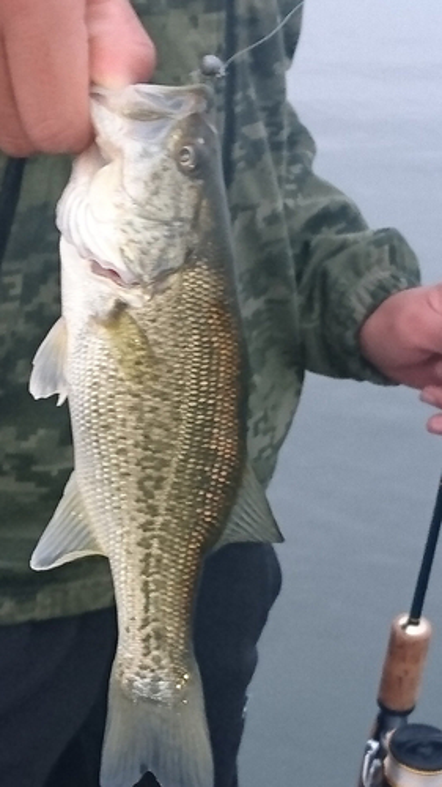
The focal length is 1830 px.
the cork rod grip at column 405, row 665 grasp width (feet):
0.1
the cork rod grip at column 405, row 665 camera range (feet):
4.6
